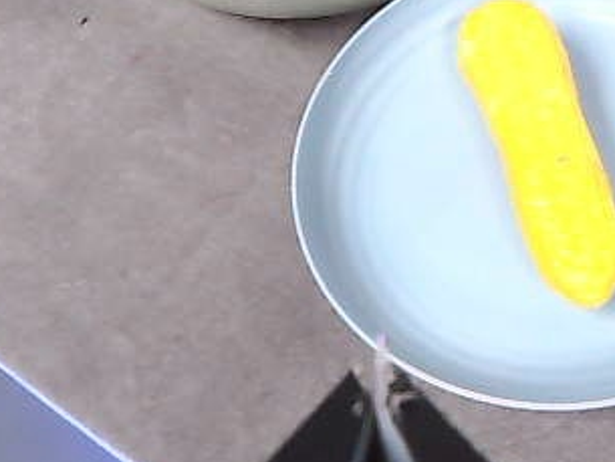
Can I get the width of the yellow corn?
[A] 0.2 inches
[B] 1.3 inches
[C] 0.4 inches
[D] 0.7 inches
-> B
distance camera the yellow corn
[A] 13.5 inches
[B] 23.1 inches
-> A
